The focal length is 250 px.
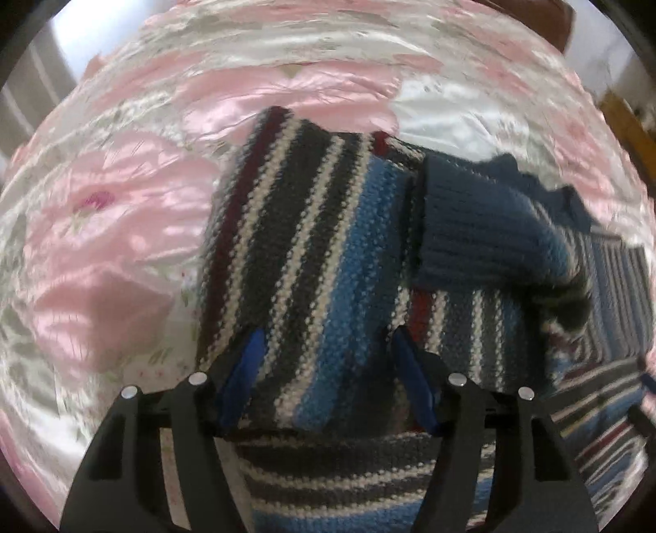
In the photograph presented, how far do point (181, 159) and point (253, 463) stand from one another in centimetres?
18.4

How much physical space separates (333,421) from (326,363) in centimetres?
2.8

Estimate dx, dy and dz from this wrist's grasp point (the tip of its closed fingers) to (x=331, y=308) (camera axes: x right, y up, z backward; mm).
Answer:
(1, 17, 16)

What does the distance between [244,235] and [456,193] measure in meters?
0.115

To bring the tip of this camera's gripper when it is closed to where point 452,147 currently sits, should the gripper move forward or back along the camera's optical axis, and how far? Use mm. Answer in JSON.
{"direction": "forward", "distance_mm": 49}

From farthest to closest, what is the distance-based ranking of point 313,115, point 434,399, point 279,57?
point 279,57 > point 313,115 > point 434,399

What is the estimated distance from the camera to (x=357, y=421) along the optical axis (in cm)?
10.0

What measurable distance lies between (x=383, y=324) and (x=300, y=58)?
0.896 ft

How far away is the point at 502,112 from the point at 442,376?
283mm

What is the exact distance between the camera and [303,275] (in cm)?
11.6

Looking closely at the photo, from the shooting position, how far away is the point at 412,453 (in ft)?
0.310

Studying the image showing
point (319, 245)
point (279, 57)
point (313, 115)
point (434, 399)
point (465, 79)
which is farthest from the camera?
point (465, 79)

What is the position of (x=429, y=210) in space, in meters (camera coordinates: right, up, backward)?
(0.052, 0.031, -0.123)

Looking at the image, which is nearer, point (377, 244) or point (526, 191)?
point (377, 244)

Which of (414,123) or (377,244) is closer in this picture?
(377,244)

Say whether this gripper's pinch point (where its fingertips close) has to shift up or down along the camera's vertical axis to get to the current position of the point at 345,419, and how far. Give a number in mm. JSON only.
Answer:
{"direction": "down", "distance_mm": 33}

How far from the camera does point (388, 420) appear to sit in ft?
0.331

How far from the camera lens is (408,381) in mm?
87

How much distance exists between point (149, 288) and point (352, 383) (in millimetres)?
114

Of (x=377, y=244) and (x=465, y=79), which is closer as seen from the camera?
(x=377, y=244)

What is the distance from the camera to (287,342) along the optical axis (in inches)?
4.25

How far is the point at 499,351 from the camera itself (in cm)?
12.1

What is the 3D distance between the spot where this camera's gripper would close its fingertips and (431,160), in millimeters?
119

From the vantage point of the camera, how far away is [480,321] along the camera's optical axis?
0.419ft

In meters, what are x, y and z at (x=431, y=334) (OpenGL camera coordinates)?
(0.053, -0.034, -0.121)

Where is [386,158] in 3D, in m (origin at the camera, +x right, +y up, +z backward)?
(0.039, 0.075, -0.156)

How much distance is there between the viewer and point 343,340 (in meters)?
0.111
